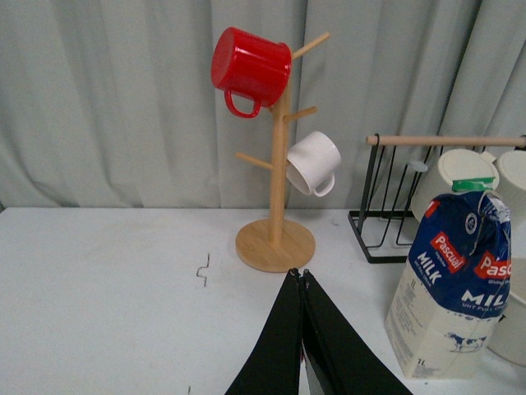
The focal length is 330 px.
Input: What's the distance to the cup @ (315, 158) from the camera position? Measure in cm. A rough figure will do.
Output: 45 cm
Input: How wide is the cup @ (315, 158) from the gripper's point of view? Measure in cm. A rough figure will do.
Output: 8 cm
